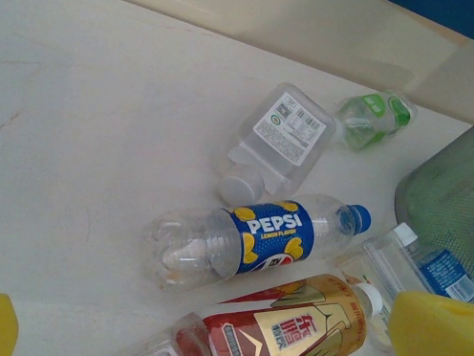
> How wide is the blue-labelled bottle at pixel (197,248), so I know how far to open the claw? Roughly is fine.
5 centimeters
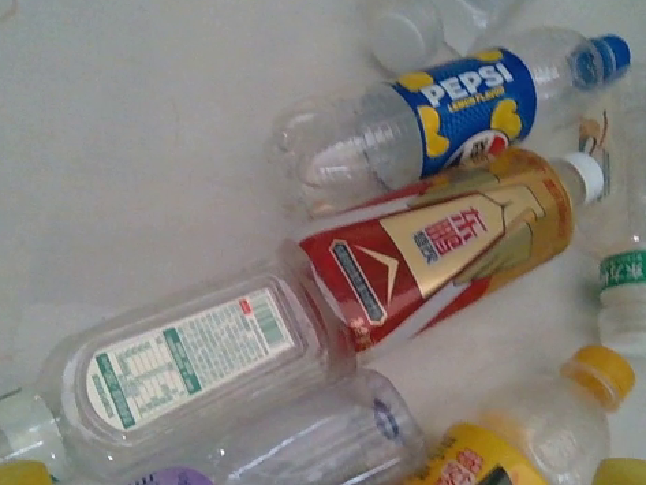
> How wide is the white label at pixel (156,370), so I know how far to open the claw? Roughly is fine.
3 centimeters
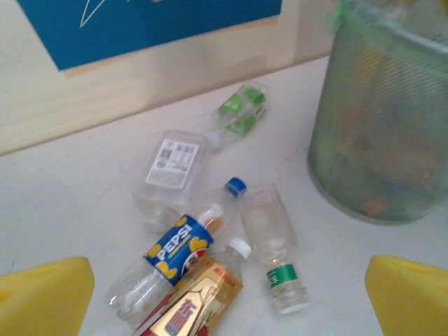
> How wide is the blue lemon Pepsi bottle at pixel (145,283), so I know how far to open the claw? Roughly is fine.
5 centimeters
